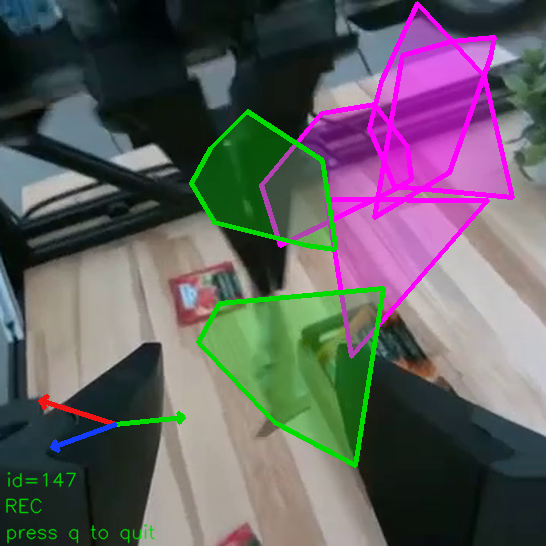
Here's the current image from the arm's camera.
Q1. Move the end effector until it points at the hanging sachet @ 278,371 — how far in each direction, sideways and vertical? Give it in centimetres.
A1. Right 1.4cm, down 2.9cm.

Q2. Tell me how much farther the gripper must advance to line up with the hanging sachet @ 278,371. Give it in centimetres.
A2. 4.1cm.

